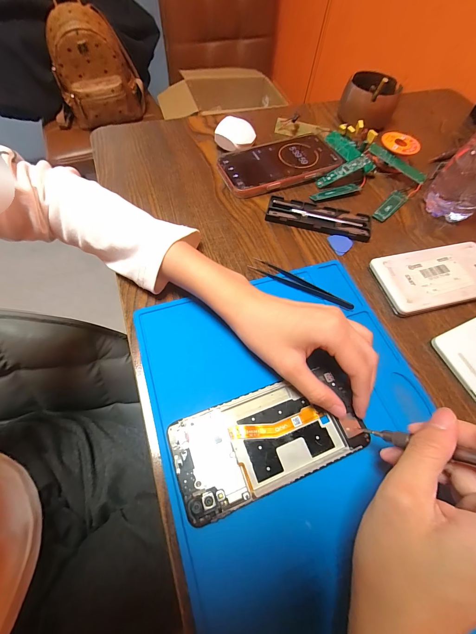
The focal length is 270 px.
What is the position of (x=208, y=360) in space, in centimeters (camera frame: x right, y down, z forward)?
(-2.7, 3.9, 24.5)

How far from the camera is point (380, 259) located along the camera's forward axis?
302 millimetres

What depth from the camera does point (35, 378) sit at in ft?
1.46

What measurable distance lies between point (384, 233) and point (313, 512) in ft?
1.02

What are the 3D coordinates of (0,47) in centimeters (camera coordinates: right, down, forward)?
(-67.9, -77.2, 77.7)

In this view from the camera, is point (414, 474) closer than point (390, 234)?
Yes

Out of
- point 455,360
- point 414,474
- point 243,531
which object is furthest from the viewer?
point 455,360

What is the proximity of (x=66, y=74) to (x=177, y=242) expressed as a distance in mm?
933

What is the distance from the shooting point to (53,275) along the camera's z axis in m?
1.22

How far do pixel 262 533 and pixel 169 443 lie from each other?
0.09 m

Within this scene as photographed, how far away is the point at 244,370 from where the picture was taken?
24.1cm

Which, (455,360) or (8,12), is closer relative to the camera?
(455,360)

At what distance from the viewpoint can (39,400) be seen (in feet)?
1.56

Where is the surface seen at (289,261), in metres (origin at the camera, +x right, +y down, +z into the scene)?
(0.059, -0.064, 0.310)

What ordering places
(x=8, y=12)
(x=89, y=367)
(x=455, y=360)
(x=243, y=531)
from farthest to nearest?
(x=8, y=12) > (x=89, y=367) > (x=455, y=360) > (x=243, y=531)

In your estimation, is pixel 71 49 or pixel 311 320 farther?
pixel 71 49

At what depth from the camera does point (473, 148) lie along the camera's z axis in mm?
305

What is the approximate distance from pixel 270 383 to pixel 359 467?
3.65 inches

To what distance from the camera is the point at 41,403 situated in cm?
48.1

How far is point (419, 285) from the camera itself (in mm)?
288

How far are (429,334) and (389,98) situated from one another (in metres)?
0.38

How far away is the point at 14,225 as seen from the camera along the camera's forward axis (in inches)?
9.81

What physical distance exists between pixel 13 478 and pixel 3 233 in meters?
0.29
